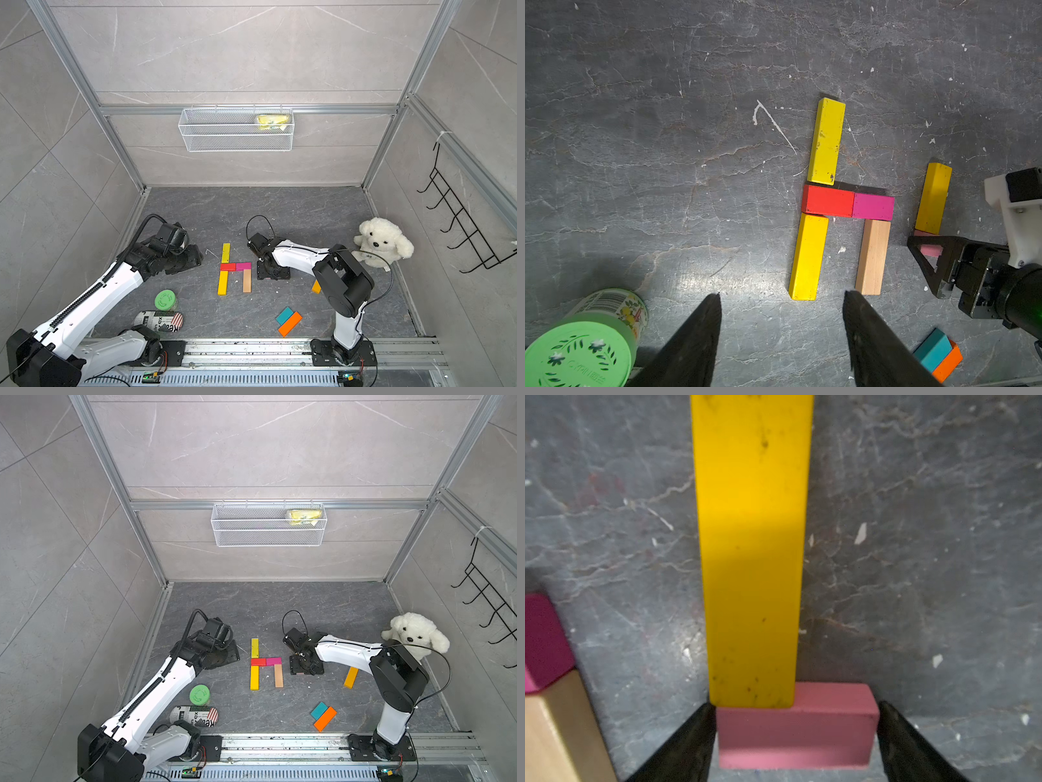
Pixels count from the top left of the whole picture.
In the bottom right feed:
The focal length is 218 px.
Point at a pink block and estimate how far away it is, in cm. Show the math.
Pixel: (796, 732)
Opposite edges: (717, 726), (877, 725)
Span in pixels = √((877 - 717)² + (726 - 725)²) = 160 px
Actual span ≈ 6.0 cm
Depth = focal length · actual span / span in pixels = 218 · 6.0 / 160 = 8.2 cm
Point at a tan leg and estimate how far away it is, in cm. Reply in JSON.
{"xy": [545, 736], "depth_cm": 7.7}
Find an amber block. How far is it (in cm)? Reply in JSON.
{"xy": [751, 545], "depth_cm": 6.2}
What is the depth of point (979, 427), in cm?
6.8
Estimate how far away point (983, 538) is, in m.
0.08
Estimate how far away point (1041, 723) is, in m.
0.10
